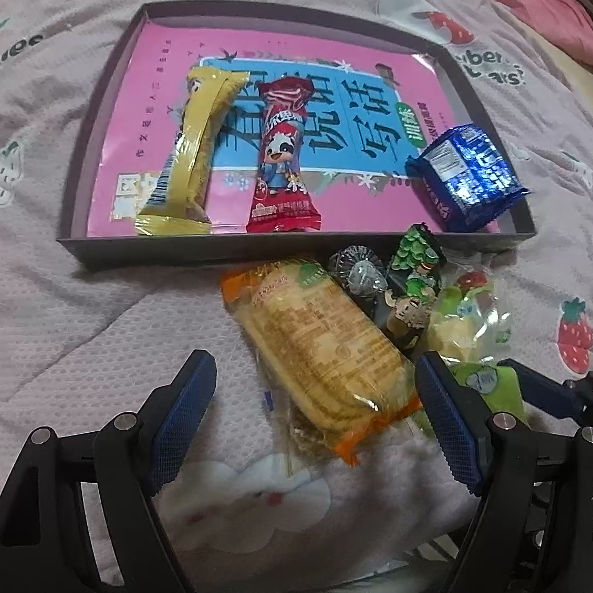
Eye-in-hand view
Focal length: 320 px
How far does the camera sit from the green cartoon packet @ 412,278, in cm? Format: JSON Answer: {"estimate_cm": 16.2}
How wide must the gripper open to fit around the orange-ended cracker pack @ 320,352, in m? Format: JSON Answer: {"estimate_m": 0.047}
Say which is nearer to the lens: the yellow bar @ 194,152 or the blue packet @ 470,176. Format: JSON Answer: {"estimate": "yellow bar"}
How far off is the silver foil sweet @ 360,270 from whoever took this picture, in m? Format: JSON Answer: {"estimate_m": 0.149}
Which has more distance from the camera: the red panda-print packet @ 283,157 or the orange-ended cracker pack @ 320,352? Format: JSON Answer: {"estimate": "red panda-print packet"}
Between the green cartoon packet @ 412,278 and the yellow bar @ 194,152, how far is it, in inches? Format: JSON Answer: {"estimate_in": 5.0}
